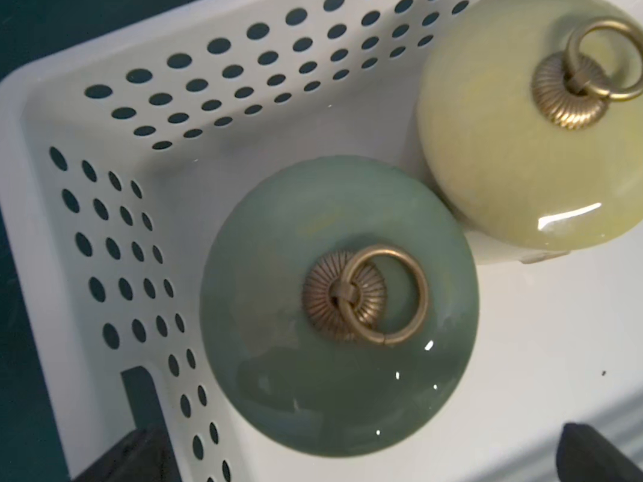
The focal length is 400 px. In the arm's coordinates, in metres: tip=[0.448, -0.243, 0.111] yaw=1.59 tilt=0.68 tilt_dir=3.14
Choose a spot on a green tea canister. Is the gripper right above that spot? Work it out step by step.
Green tea canister: pixel (339, 311)
Where the gripper would land: (365, 420)
Error right in the image ≈ -0.007 m
Error up in the image ≈ 0.026 m
Image right, in the arm's axes = (cos(yaw), sin(yaw)) = (cos(1.59), sin(1.59)) = (-0.019, 1.000)
Image up, in the arm's axes = (-sin(yaw), cos(yaw)) = (-1.000, -0.019)
Move = error right * image right + error up * image up = -0.007 * (-0.019, 1.000) + 0.026 * (-1.000, -0.019) = (-0.026, -0.007) m
Target = tip + move = (0.448, -0.243) + (-0.026, -0.007) = (0.422, -0.250) m
Distance to move = sqrt((-0.026)^2 + (-0.007)^2) = 0.027 m
Lined up (within 0.02 m)? 0.027 >= 0.02, so no
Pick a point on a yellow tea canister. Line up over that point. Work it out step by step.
Yellow tea canister: pixel (547, 119)
Where the gripper would land: (365, 420)
Error right in the image ≈ 0.049 m
Error up in the image ≈ 0.073 m
Image right, in the arm's axes = (cos(yaw), sin(yaw)) = (cos(1.59), sin(1.59)) = (-0.019, 1.000)
Image up, in the arm's axes = (-sin(yaw), cos(yaw)) = (-1.000, -0.019)
Move = error right * image right + error up * image up = 0.049 * (-0.019, 1.000) + 0.073 * (-1.000, -0.019) = (-0.074, 0.048) m
Target = tip + move = (0.448, -0.243) + (-0.074, 0.048) = (0.374, -0.195) m
Distance to move = sqrt((-0.074)^2 + 0.048^2) = 0.088 m
Lined up already (within 0.02 m)? 0.088 >= 0.02, so no
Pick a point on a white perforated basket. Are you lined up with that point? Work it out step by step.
White perforated basket: pixel (2, 111)
Where the gripper would land: (365, 420)
Error right in the image ≈ -0.109 m
Error up in the image ≈ 0.081 m
Image right, in the arm's axes = (cos(yaw), sin(yaw)) = (cos(1.59), sin(1.59)) = (-0.019, 1.000)
Image up, in the arm's axes = (-sin(yaw), cos(yaw)) = (-1.000, -0.019)
Move = error right * image right + error up * image up = -0.109 * (-0.019, 1.000) + 0.081 * (-1.000, -0.019) = (-0.079, -0.111) m
Target = tip + move = (0.448, -0.243) + (-0.079, -0.111) = (0.369, -0.354) m
Distance to move = sqrt((-0.079)^2 + (-0.111)^2) = 0.136 m
Lined up (within 0.02 m)? 0.136 >= 0.02, so no
